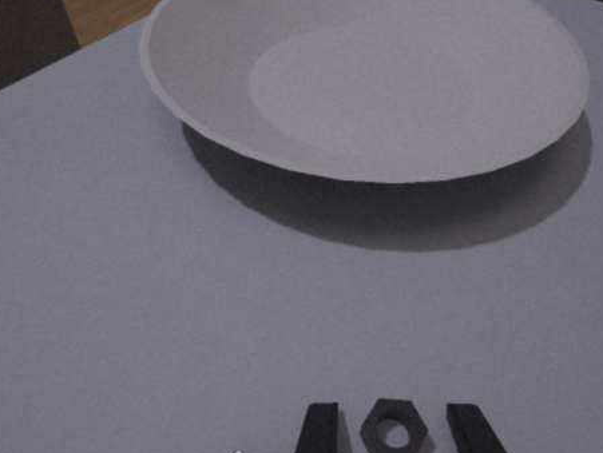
Q1. Tell me if the nut at (407, 420) is beyond 200 millimetres from the camera. Write 1 for yes and 0 for no.
A1. 0

Q2. What distance separates the plate at (364, 66) from the camera? [millimetres]
A2. 202 millimetres

Q3. Report the point-to-point distance between the nut at (407, 420) and the surface at (35, 46). [millimetres]
A3. 621 millimetres

Q4. The surface at (507, 20) or the surface at (35, 46): which one is farther away from the camera?
A4. The surface at (35, 46)

Q5. Is the surface at (336, 43) nearer to the camera than the surface at (221, 173), or the other way round?
A5. The surface at (221, 173)

Q6. For the log: distance between the surface at (281, 60) and the plate at (364, 66)? [millimetres]
A6. 35 millimetres

